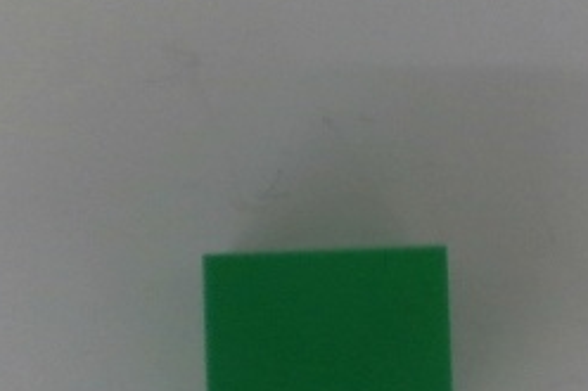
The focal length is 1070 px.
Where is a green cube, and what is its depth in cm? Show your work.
Position in the image: (326, 316)
Edge pixels: (208, 378), (448, 370)
Apparent span = √((448 - 208)² + (378 - 370)²) = 240 px
Real span ≈ 5.0 cm
Depth = focal length · real span / apparent span = 1070 · 5.0 / 240 = 22.3 cm
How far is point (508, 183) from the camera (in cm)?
27.9
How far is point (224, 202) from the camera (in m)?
0.275
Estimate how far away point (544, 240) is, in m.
0.278
